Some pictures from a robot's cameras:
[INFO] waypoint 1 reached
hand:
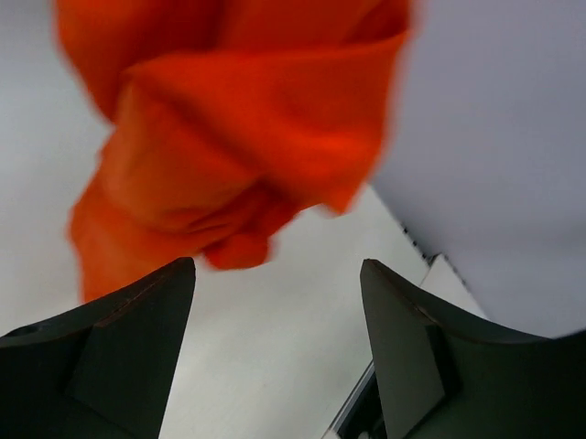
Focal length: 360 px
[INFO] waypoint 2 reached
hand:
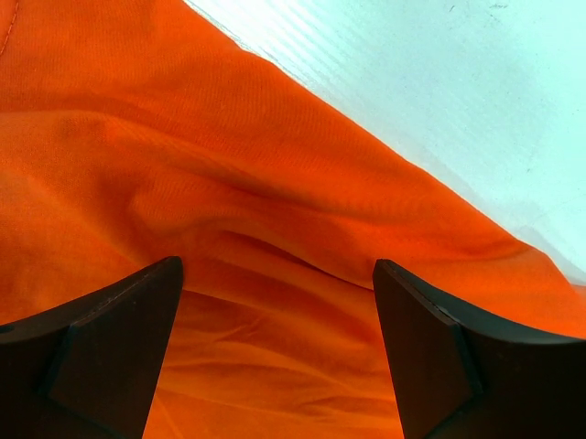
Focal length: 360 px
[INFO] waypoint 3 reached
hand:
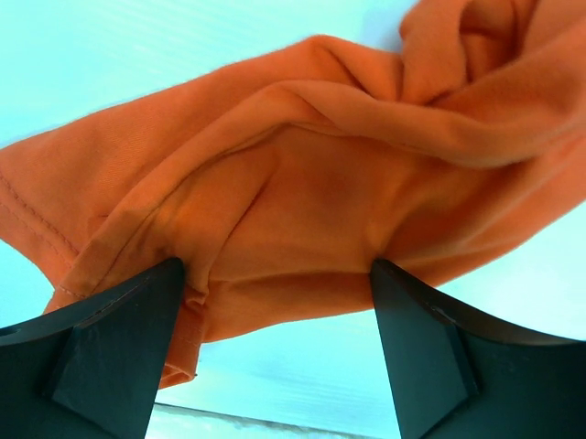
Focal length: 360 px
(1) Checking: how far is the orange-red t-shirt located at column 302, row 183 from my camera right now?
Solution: approx. 0.130m
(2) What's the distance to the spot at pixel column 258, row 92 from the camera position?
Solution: approx. 0.113m
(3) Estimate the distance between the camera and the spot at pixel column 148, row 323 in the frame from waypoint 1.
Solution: approx. 0.103m
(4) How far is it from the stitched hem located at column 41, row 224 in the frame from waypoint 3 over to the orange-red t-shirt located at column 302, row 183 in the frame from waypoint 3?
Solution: approx. 0.100m
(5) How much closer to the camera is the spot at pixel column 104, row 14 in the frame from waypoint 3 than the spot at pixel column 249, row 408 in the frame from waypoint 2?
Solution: 0.077m
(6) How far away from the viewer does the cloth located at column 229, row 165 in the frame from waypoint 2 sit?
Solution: approx. 0.148m
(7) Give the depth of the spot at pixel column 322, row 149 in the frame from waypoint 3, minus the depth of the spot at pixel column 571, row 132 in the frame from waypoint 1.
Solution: -0.348m
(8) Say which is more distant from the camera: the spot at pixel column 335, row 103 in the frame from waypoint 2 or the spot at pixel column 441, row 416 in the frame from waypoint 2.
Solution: the spot at pixel column 335, row 103 in the frame from waypoint 2
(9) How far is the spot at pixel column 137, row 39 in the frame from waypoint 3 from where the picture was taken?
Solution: approx. 0.113m
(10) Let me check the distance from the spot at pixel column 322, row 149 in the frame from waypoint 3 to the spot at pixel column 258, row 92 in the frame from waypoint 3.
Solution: approx. 0.029m
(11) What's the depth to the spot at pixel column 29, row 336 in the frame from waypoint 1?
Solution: approx. 0.069m
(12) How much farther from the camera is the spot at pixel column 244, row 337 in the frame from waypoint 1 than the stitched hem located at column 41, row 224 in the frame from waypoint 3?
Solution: 0.259m
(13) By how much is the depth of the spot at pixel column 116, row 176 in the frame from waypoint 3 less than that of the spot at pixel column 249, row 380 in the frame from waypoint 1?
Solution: 0.254m
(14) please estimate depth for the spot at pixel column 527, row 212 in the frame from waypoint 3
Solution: approx. 0.132m
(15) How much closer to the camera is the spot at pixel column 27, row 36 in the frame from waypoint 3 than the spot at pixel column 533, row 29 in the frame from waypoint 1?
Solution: 0.337m
